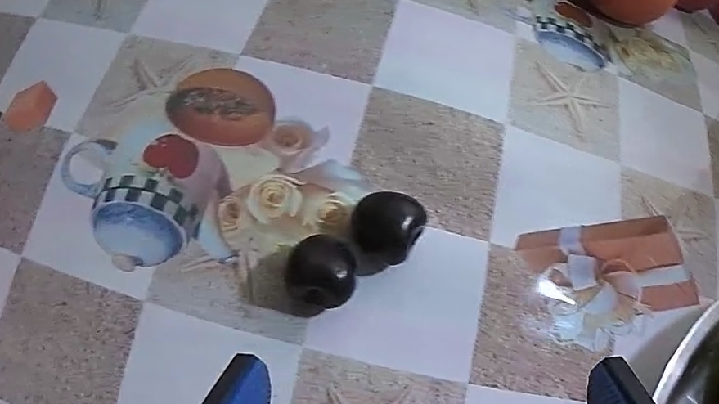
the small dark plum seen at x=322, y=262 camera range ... 6.8 inches.
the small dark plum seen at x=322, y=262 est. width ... 1.0 inches.
